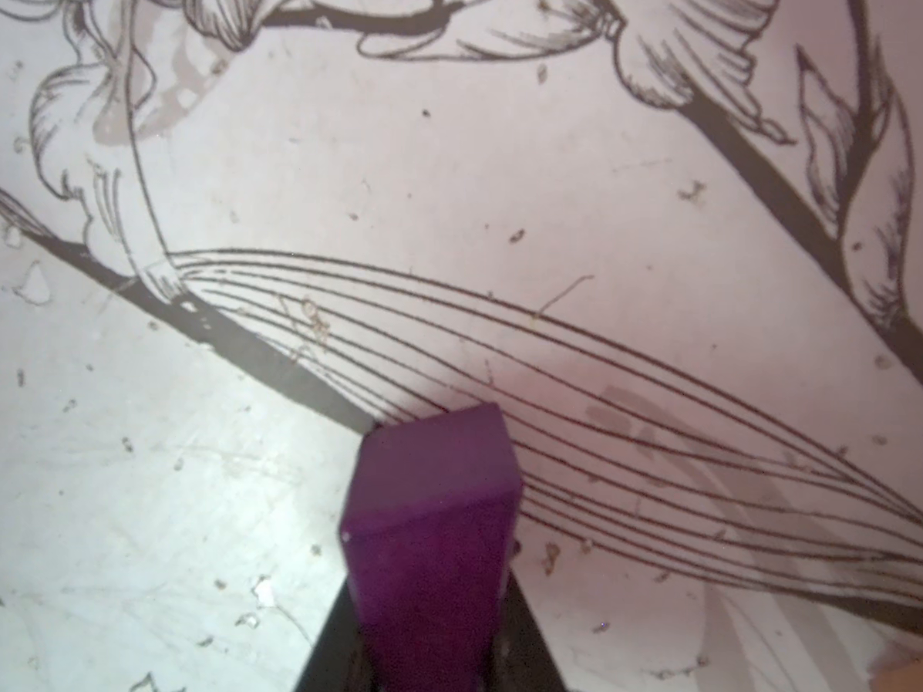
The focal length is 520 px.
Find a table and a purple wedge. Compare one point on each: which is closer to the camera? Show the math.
Table: pixel (260, 234), depth ≈ 9.6 cm
Purple wedge: pixel (431, 524), depth ≈ 6.9 cm
Depths: 6.9 < 9.6
Closer to the camera: purple wedge
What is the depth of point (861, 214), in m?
0.089
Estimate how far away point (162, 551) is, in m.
0.105
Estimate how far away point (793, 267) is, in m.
0.091
